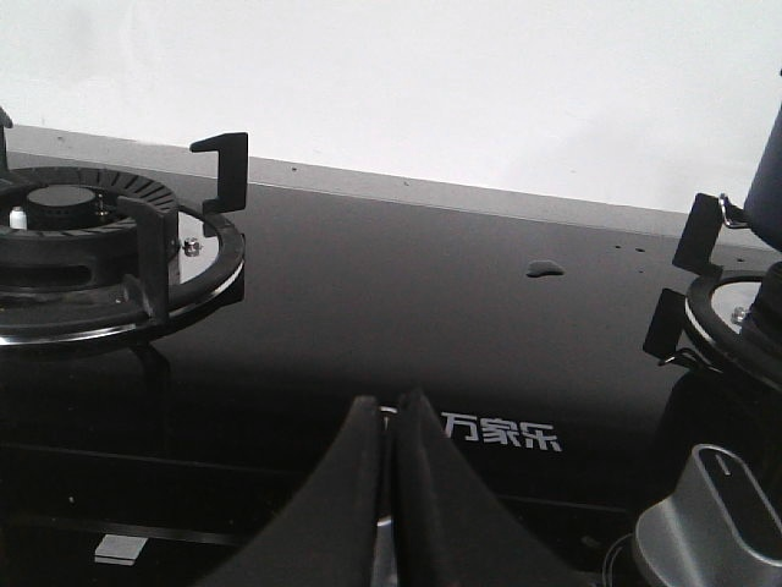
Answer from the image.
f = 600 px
left or right of the jaws: the silver control knob at pixel (709, 527)
Tell me briefly. Answer: Right, that's it.
What is the projected distance from the fingertips to the silver control knob at pixel (709, 527) along the approach direction? Tell me briefly. Answer: About 30 mm.
